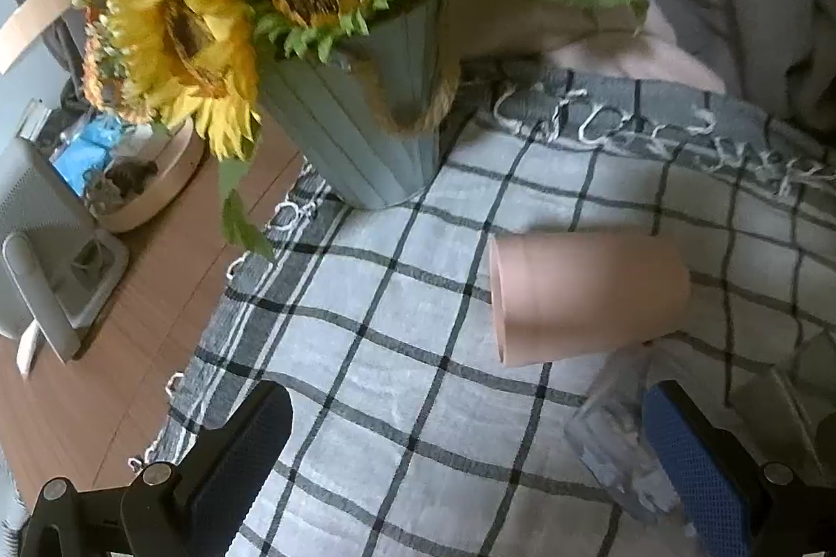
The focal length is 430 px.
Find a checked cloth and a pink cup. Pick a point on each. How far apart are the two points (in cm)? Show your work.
Checked cloth: pixel (401, 416), depth ≈ 24.1 cm
Pink cup: pixel (587, 295), depth ≈ 20.6 cm
Gap in the image plane ≈ 12.4 cm
Depth gap = 24.1 − 20.6 = 3.5 cm
Distance = √(gap in the image plane² + depth gap²) = √(12.4² + 3.5²) = 12.9 cm
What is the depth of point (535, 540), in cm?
19.2
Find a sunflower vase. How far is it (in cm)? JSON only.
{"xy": [368, 116], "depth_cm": 24.4}
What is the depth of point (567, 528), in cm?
19.4
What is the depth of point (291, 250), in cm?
32.3
